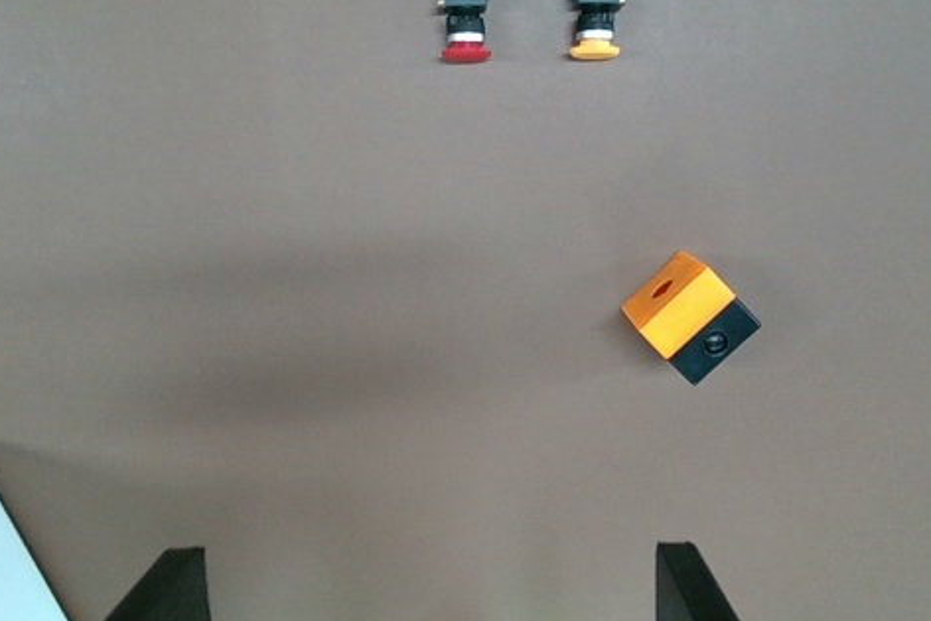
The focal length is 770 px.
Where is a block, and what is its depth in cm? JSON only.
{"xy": [685, 312], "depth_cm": 57.8}
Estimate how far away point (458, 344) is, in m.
0.659
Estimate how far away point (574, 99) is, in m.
0.614
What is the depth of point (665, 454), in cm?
68.3
